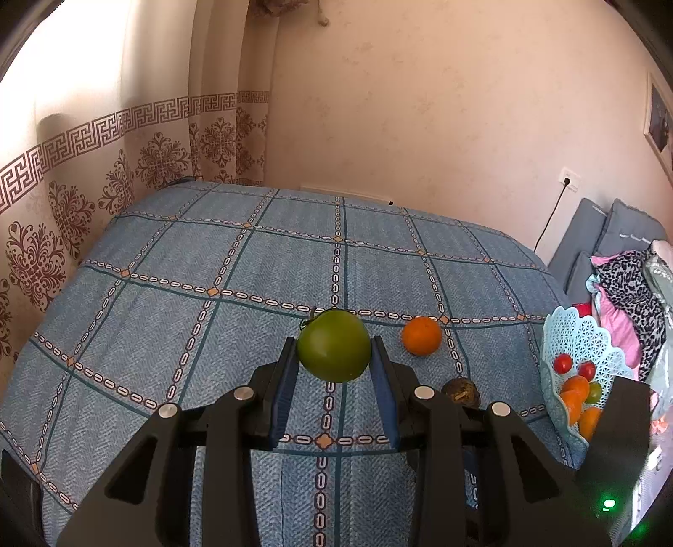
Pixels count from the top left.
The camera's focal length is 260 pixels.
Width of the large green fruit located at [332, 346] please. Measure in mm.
34 millimetres
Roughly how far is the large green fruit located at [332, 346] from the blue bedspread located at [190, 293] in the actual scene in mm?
199 millimetres
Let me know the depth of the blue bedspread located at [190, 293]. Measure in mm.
240 millimetres
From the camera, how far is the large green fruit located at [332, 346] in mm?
108 millimetres
